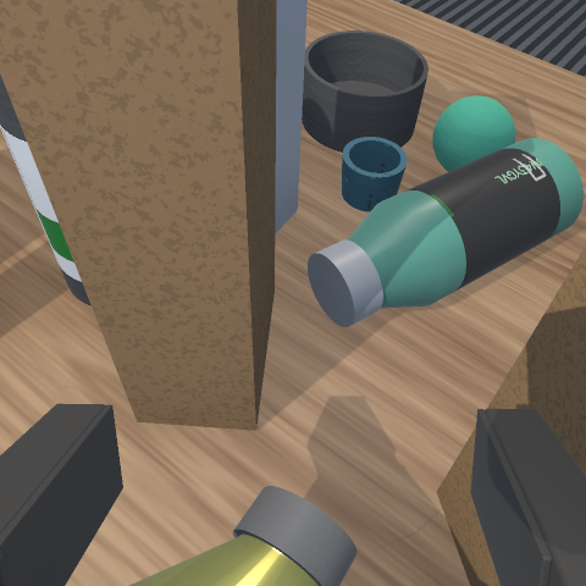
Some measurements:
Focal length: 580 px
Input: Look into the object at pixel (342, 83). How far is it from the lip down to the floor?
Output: 0.028 m
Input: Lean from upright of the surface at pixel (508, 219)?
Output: 43°
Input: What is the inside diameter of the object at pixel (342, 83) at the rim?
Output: 0.059 m
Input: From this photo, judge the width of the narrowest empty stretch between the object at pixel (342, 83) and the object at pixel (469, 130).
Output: 0.014 m
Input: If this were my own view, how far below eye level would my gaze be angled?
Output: 51°
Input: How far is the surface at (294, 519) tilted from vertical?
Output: 85°
